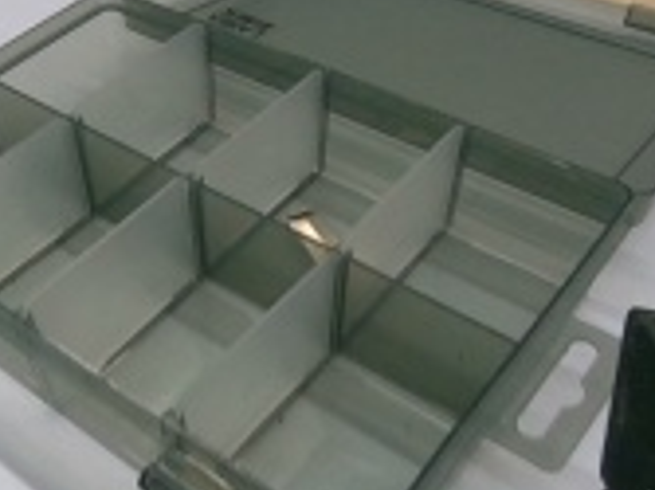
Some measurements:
The image puts the box @ (241, 280) at a depth of 9.8 inches.
The distance from the camera to the dividers @ (268, 147) is 10.3 inches.
The Euclidean distance from the box @ (241, 280) to the dividers @ (268, 147) measures 1.7 inches.
Of the surface at (225, 437) and the surface at (433, 484), the one in front from the camera's view is the surface at (433, 484).
